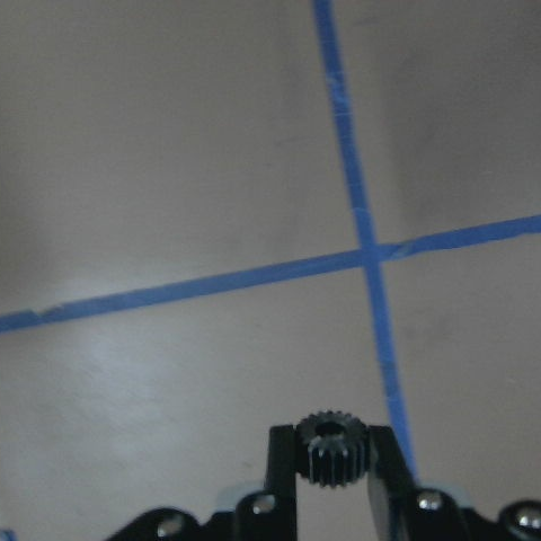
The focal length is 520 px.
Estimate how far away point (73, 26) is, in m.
0.269
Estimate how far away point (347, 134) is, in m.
0.282
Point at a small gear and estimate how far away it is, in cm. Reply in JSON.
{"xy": [333, 457], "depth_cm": 14.4}
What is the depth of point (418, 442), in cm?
31.6
